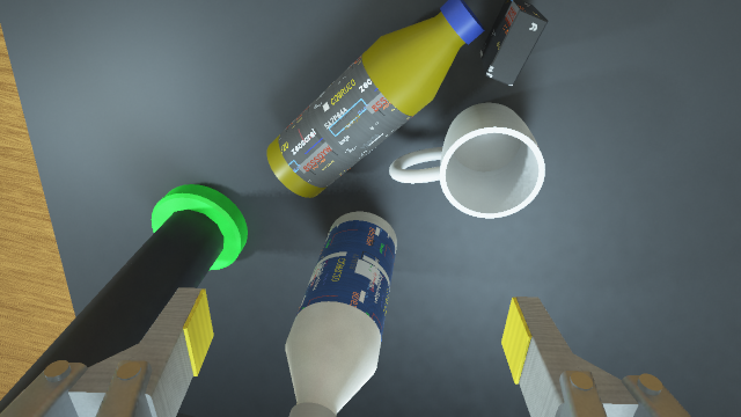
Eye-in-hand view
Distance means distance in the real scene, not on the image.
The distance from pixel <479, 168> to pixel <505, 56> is 122 mm.
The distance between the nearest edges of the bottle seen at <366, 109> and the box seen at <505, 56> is 8 mm.
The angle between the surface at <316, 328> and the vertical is 25 deg.
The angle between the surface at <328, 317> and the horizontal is 88 deg.
